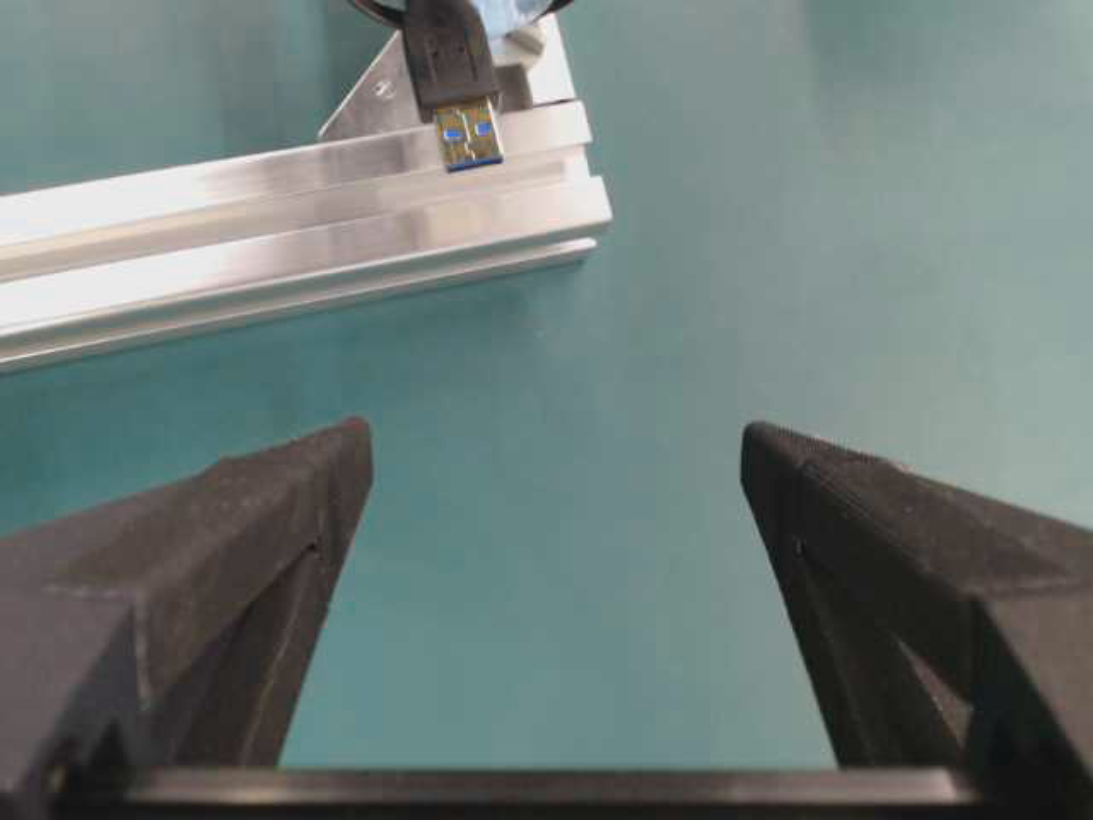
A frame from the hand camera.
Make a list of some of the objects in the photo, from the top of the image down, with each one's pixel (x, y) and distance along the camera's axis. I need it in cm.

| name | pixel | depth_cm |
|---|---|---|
| black USB connector | [448, 52] | 21.4 |
| silver metal bracket | [373, 209] | 24.3 |

